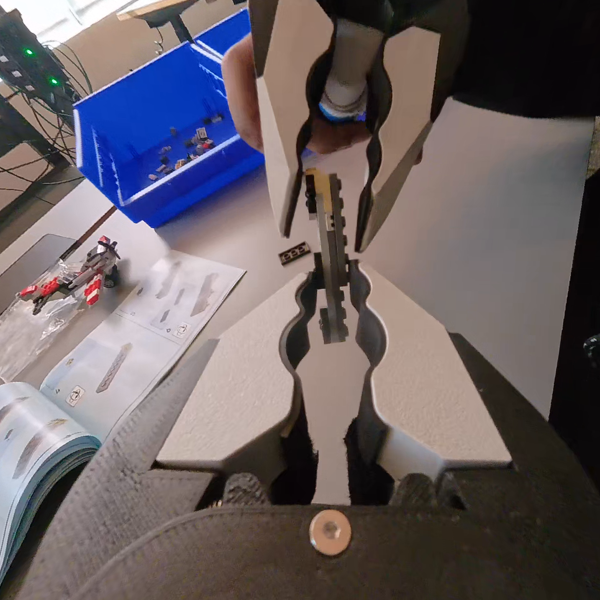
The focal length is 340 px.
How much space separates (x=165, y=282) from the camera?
391 mm

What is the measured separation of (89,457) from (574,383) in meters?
0.350

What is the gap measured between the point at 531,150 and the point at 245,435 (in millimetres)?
380

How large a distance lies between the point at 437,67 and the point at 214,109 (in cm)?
59.3

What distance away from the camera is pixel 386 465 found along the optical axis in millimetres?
70

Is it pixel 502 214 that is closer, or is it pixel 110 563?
pixel 110 563

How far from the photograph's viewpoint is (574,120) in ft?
1.000

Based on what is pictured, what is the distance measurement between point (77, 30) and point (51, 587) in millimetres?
3321

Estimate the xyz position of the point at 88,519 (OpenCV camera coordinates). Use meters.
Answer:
(-0.034, 0.036, 0.058)

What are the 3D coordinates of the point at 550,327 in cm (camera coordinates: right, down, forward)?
(17.0, 1.9, 21.1)

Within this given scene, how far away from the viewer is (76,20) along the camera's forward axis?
2417 millimetres

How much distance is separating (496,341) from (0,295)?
0.619 metres

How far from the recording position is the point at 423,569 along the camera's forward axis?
4.4 centimetres

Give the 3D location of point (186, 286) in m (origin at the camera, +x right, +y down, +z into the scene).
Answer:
(-0.118, -0.014, 0.374)

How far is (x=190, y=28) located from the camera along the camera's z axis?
287.7 cm

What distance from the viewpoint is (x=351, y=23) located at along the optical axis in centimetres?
16.2

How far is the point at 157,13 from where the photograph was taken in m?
2.112

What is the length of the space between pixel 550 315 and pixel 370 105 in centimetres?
18.1

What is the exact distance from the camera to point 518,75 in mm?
229

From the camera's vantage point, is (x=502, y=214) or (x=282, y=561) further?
(x=502, y=214)
